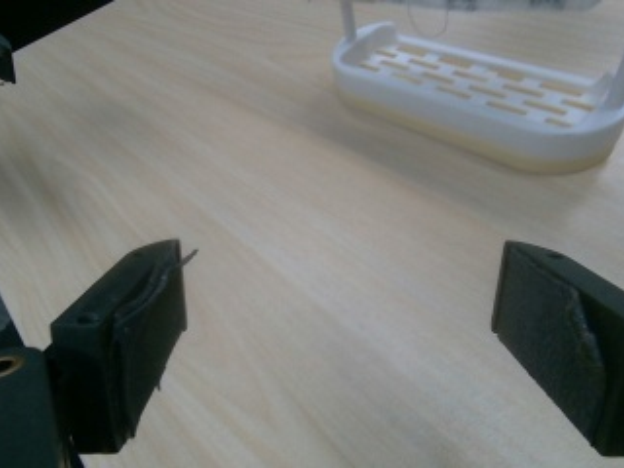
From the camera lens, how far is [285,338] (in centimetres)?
17.8

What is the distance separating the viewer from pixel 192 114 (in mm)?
301

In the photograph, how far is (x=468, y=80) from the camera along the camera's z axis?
24.8 centimetres

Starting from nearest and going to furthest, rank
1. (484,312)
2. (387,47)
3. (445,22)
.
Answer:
(484,312) < (387,47) < (445,22)

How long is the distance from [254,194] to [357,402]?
4.98 inches

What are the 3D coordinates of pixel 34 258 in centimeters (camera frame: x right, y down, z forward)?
(-15.9, 1.4, 23.7)

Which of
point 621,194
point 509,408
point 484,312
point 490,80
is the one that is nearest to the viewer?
point 509,408

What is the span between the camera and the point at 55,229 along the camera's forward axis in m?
0.25

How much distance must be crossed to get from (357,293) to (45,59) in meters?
0.42

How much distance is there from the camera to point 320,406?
0.16m

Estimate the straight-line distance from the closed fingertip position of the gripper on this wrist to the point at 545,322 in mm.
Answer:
51

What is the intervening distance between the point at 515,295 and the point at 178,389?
0.14 metres

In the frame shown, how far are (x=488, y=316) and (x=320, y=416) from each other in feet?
0.25

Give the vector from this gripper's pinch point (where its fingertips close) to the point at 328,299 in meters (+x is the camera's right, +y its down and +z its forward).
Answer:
(0.002, 0.022, 0.074)

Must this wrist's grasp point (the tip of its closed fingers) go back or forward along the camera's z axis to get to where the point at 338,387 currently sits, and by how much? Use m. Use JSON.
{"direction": "forward", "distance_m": 0.049}

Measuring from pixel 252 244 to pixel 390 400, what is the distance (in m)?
0.10

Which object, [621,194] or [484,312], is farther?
[621,194]

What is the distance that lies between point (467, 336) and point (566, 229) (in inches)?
2.75

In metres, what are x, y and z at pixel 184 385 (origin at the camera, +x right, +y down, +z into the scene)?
(-0.053, 0.062, 0.173)

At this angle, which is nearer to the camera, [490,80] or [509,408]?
[509,408]

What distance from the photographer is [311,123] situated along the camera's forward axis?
10.59 inches

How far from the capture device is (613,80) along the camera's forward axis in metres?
0.19

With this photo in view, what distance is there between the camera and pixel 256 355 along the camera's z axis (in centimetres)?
17.5

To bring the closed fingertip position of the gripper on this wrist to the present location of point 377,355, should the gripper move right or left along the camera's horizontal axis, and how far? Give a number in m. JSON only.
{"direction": "right", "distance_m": 0.020}

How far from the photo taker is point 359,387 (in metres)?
0.16

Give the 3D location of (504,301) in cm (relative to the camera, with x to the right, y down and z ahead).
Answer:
(4.3, 1.5, 9.7)
